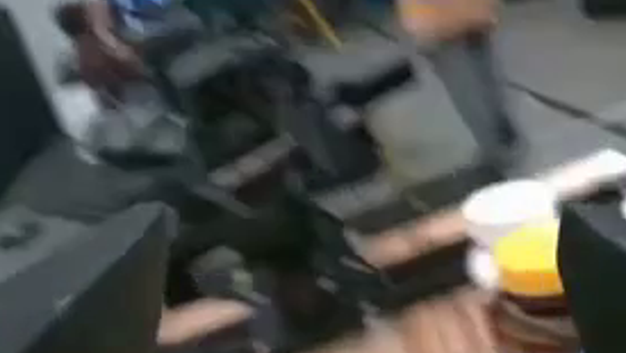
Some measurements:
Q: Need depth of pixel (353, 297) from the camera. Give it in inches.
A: 28.5 inches
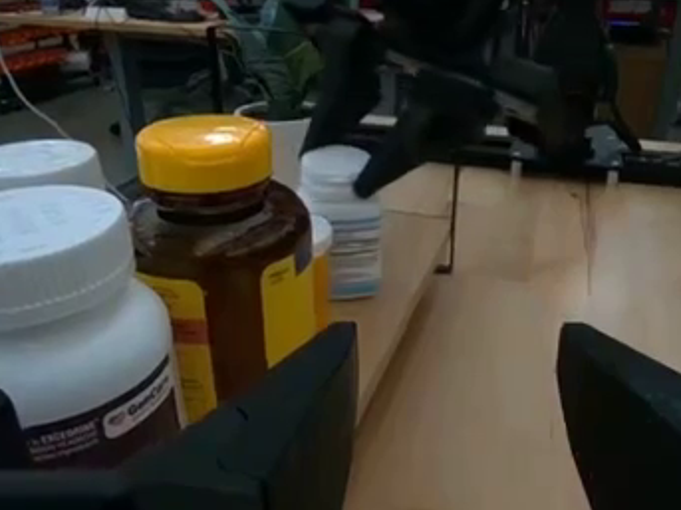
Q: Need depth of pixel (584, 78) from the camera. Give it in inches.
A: 25.7 inches
